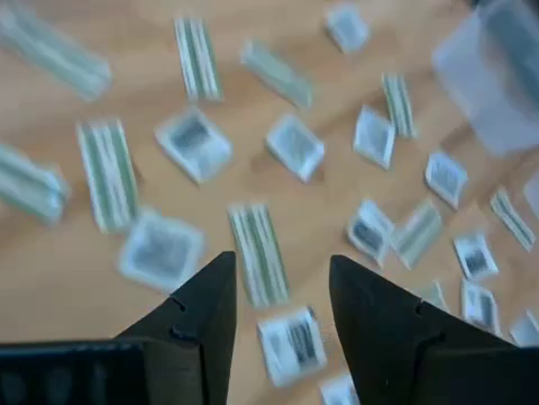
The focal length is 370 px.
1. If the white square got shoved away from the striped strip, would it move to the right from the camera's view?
no
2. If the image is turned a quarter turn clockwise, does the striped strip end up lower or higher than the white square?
lower
